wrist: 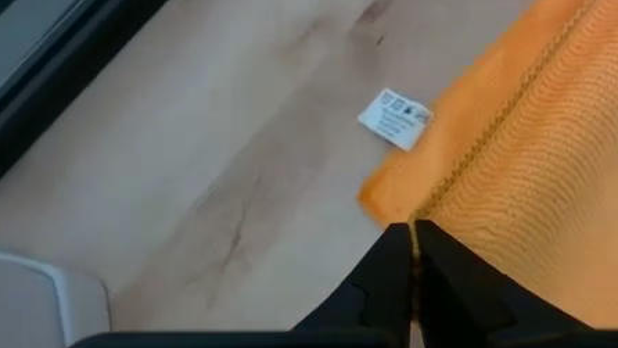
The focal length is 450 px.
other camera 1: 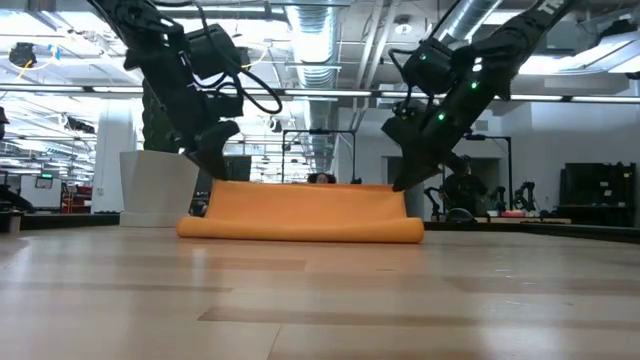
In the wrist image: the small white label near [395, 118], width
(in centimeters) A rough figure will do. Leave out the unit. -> 3
